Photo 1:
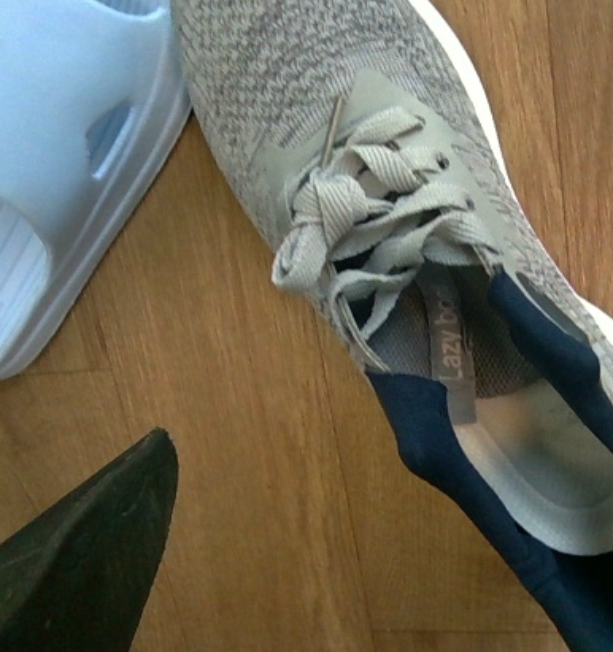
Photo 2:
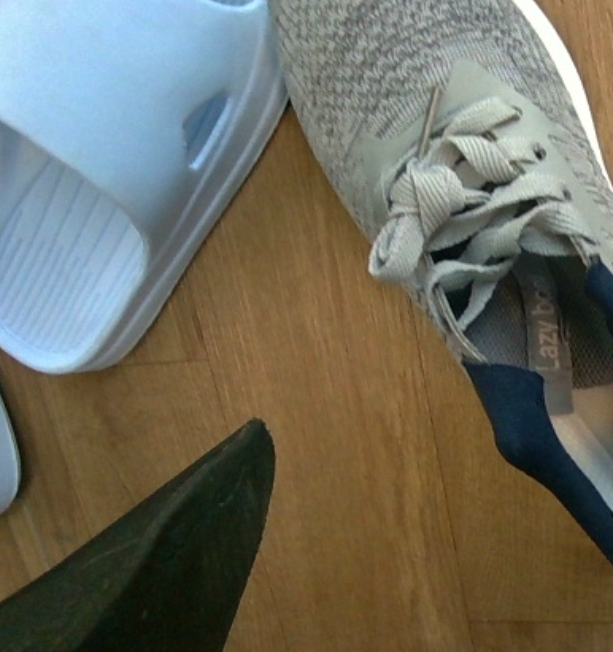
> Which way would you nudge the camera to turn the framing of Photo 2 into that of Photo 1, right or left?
Right.
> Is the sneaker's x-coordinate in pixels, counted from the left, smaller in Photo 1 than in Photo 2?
Yes.
